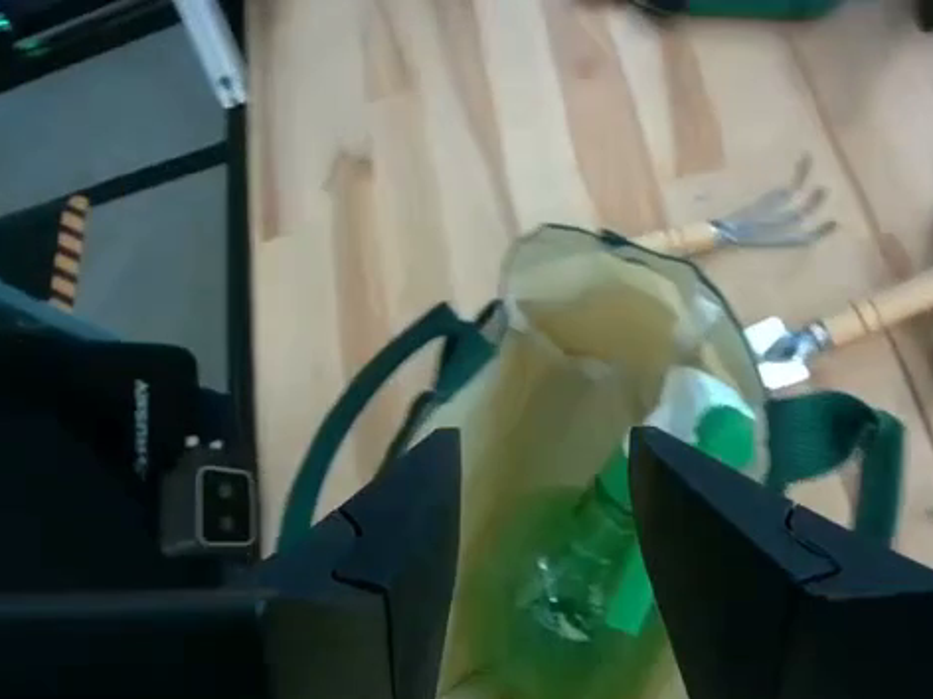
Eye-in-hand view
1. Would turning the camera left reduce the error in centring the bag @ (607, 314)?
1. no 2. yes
1.
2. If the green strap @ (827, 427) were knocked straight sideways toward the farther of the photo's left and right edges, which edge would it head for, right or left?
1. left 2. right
1.
